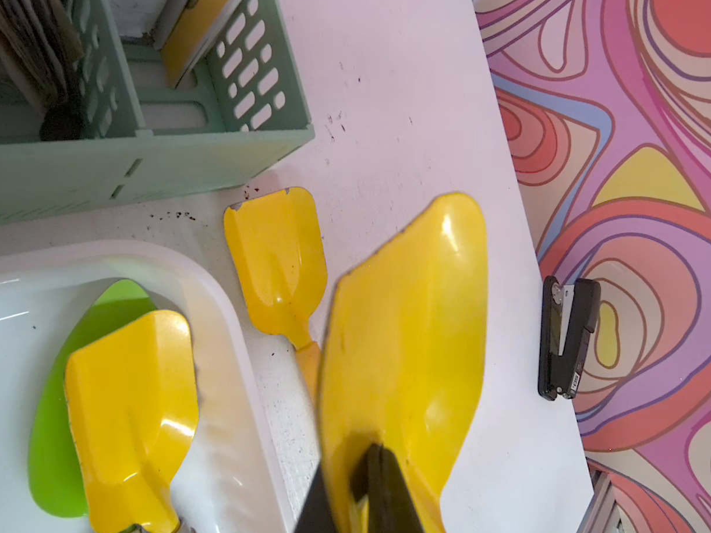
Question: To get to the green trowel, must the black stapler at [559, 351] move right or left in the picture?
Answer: left

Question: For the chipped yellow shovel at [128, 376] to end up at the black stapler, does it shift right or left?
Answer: right

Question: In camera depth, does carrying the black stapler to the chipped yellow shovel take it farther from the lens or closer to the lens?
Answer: closer

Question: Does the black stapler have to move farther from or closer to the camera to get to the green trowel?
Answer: closer

